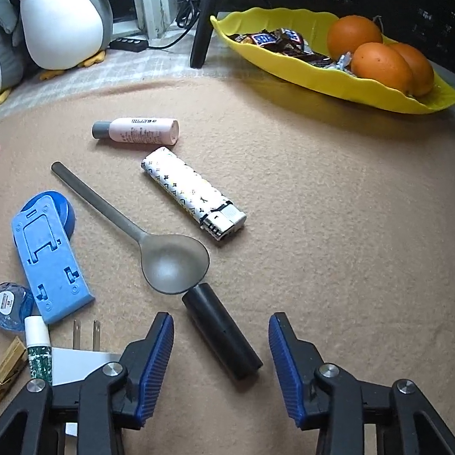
- If you measured from the camera, would the eye-drop bottle @ [5, 304] or the yellow dish @ [349, 84] be closer?
= eye-drop bottle
- Report the depth value at the black cylinder @ [221, 333]. In cm, please.
= 12.4
- The pink bottle @ [137, 131] and the green tube @ [39, 352]: which one is nearer to the camera?
= green tube
- How wide is the patterned lighter @ [193, 194], for grasping purposes, in cm?
= 2.3
- Taking depth into account, what's the distance between the blue phone stand @ [51, 261] and the white plug @ [81, 361], in cm?
= 6.4
- Which is further into the scene, the blue phone stand @ [51, 261] or the white plug @ [81, 361]?
= blue phone stand
